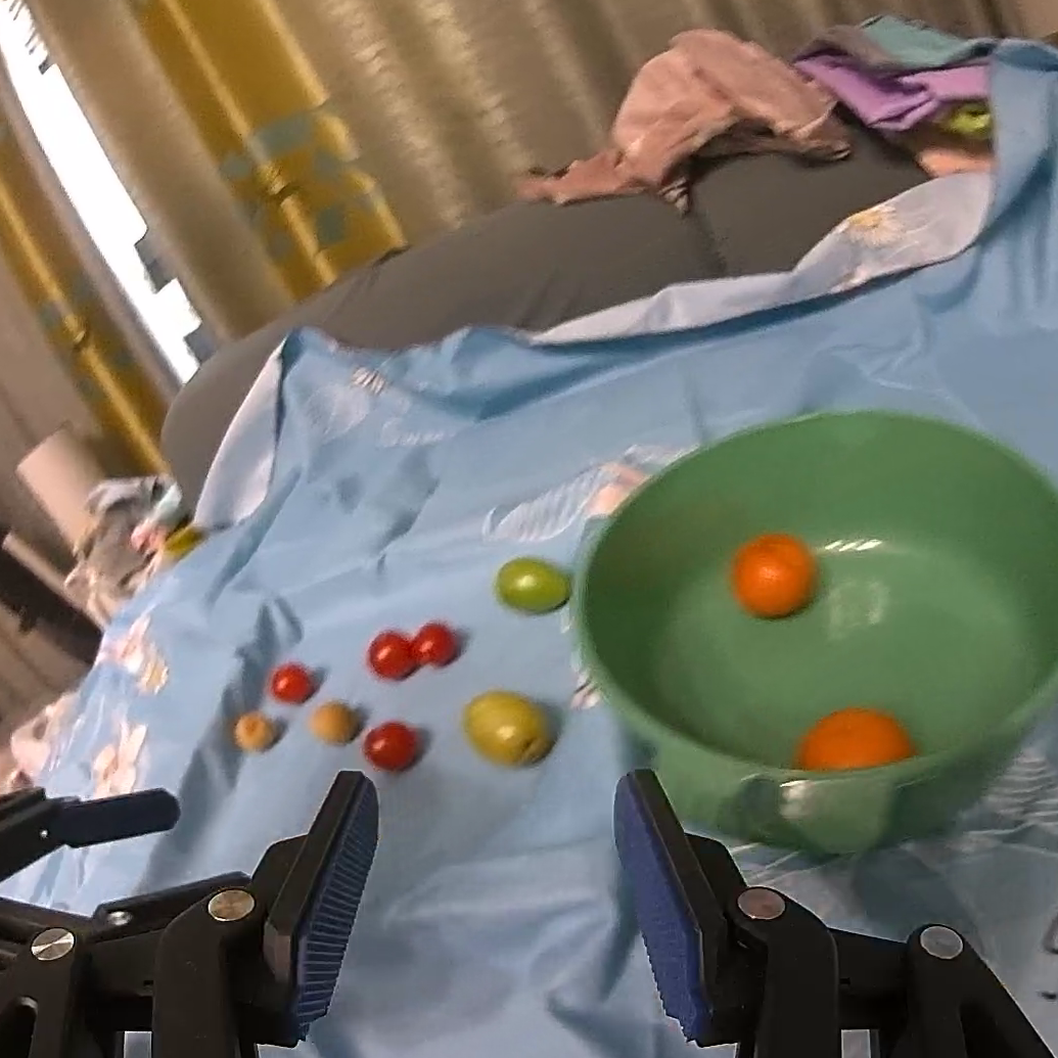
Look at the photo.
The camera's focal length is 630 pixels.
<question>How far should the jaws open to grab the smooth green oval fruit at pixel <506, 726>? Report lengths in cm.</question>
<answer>approximately 4.2 centimeters</answer>
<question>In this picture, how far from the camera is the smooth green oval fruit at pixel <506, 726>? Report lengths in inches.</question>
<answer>approximately 11.2 inches</answer>
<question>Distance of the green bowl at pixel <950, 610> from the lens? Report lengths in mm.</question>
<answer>approximately 236 millimeters</answer>
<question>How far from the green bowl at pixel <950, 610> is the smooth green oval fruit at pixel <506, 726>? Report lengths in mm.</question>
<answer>approximately 215 millimeters</answer>
